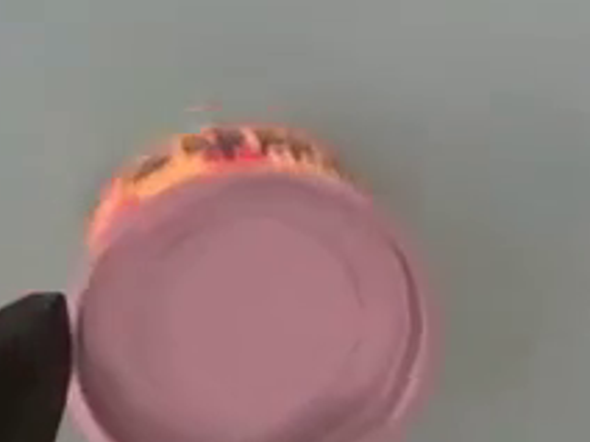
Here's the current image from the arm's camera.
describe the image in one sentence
A blurry close-up of a round pink object with a bright orange and red patch along its top edge, against a plain gray background, with a dark tip at the left.
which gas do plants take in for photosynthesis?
Carbon dioxide
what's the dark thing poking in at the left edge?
It looks like the tip of a gripper finger.
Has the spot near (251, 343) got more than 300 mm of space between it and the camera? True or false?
false
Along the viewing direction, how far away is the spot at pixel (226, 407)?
161 mm
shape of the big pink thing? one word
Round
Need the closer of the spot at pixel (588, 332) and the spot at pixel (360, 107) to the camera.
the spot at pixel (360, 107)
